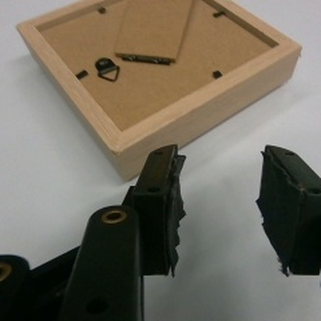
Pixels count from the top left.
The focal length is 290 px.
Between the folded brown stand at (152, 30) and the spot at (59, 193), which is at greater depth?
The folded brown stand at (152, 30) is further.
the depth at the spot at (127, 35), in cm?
Estimated at 17.4cm.
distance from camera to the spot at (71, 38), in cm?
I'd say 18.1cm.
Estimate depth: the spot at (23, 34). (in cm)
It's about 17.9cm away.
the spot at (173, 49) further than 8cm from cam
yes
